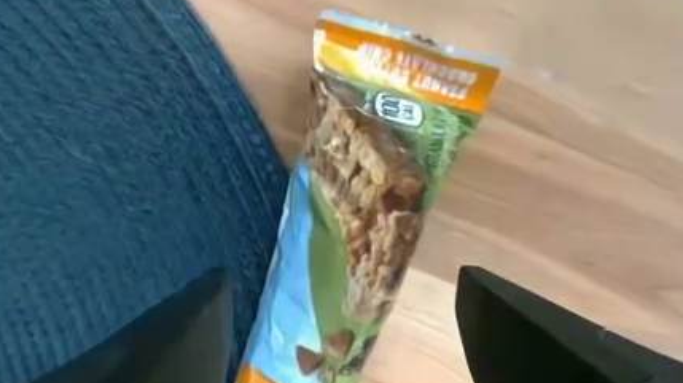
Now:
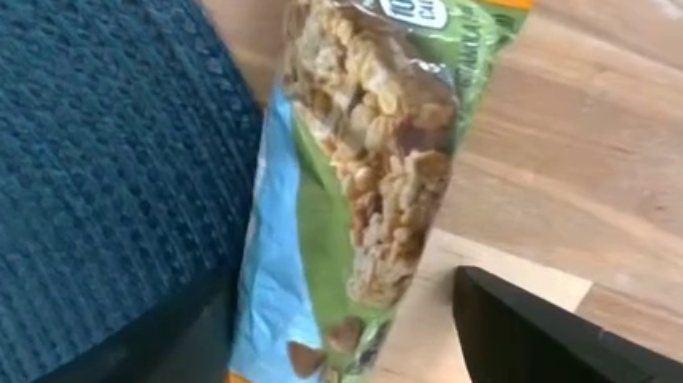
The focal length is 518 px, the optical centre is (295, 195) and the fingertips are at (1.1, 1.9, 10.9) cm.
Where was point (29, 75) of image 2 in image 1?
[121, 137]
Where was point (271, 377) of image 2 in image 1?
[282, 373]
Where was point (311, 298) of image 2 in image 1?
[315, 313]
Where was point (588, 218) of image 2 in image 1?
[533, 267]
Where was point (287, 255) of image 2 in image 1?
[300, 280]
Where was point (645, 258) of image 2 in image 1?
[578, 301]
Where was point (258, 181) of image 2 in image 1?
[282, 224]
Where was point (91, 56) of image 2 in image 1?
[167, 126]
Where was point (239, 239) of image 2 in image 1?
[264, 266]
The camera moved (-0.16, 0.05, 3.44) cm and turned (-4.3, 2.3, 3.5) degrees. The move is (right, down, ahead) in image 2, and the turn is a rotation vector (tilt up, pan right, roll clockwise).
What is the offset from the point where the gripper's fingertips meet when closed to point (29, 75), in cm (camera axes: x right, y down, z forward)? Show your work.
Same point in image 1: (121, 137)
Lens distortion: small
Corrected for the turn = (121, 137) rotated by (4.3, -2.3, -3.5) degrees = (91, 108)
Shift in x = 91 − 29 = 62 px
Pixels from centre = 91 − 295 = -204 px
Depth = (focal length × move right − pixels from centre × move ahead) ÷ shift = (518 × (-0.16) − (-204) × 3.44) ÷ 62 = (-82.88 − (-701.76)) ÷ 62 = 618.88 ÷ 62 = 10.0 cm
Right of the camera = (x − centre x) × depth ÷ focal length = (29 − 295) × 10.0 ÷ 518 = -5.1 cm
Down from the camera = (y − centre y) × depth ÷ focal length = (75 − 195) × 10.0 ÷ 518 = -2.3 cm
From the fingertips = (right, down, depth) − fingertips = (-5.1, -2.3, 10.0) − (1.1, 1.9, 10.9) = (-6.2, -4.2, -0.9) cm
Would the fingertips close on that exact spot? no
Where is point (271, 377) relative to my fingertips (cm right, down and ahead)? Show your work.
Same point in image 1: (282, 373)
Lens distortion: small
Corrected for the turn = (282, 373) rotated by (4.3, -2.3, -3.5) degrees = (271, 332)
Shift in y = 332 − 377 = -45 px
Pixels from centre = 332 − 195 = 137 px
Depth = (focal length × move down − pixels from centre × move ahead) ÷ shift = (518 × 0.05 − 137 × 3.44) ÷ (-45) = (25.9 − 471.28) ÷ (-45) = -445.38 ÷ (-45) = 9.9 cm
Right of the camera = (x − centre x) × depth ÷ focal length = (271 − 295) × 9.9 ÷ 518 = -0.5 cm
Down from the camera = (y − centre y) × depth ÷ focal length = (377 − 195) × 9.9 ÷ 518 = 3.5 cm
From the fingertips = (right, down, depth) − fingertips = (-0.5, 3.5, 9.9) − (1.1, 1.9, 10.9) = (-1.6, 1.6, -1.0) cm
Would the fingertips close on that exact spot? maybe
